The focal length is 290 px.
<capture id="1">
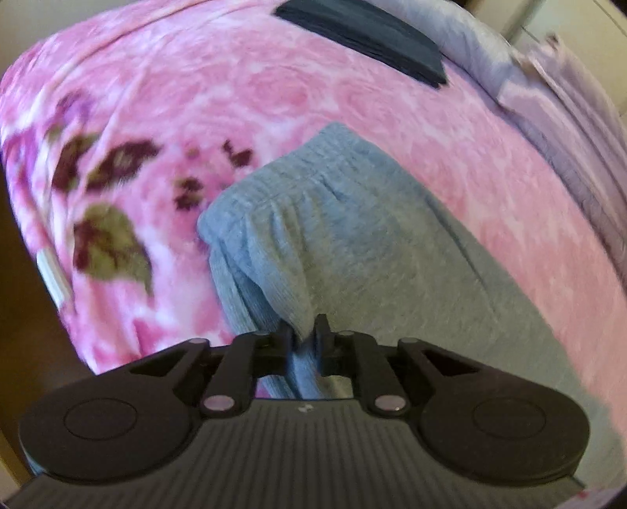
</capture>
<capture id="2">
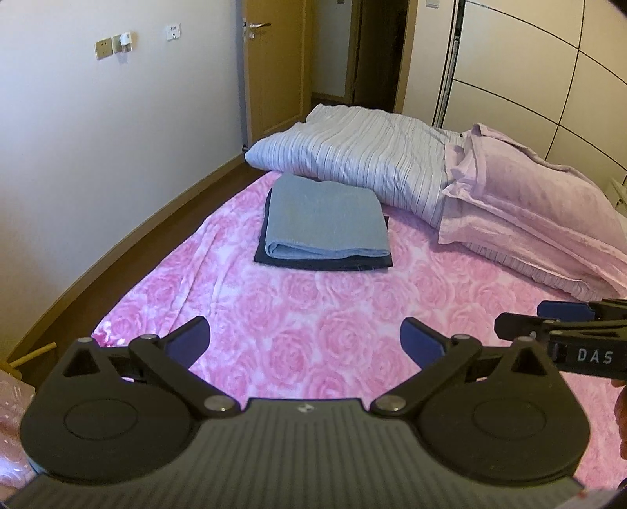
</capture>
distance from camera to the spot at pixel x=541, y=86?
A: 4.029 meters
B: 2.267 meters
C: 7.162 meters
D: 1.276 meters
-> D
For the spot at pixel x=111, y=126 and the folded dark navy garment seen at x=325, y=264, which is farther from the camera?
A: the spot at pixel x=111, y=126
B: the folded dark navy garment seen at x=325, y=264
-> A
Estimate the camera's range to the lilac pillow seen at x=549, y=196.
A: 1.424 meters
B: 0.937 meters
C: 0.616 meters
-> C
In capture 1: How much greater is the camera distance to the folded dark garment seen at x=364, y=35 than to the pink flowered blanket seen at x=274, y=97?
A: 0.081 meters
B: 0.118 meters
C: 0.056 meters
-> B
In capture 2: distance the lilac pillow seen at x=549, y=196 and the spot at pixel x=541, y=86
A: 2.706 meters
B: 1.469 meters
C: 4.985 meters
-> B
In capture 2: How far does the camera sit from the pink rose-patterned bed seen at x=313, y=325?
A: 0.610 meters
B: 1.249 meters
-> A
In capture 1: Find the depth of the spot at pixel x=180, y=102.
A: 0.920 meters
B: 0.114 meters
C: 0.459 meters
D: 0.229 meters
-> D
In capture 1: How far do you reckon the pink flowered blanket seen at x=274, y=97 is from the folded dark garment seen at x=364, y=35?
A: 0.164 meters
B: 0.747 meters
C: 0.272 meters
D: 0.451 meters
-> C
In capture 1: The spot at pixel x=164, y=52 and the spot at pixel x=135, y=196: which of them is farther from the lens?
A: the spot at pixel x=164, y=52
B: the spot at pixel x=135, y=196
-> A
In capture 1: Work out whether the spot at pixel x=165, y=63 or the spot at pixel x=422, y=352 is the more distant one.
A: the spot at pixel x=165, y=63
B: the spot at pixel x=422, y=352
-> A
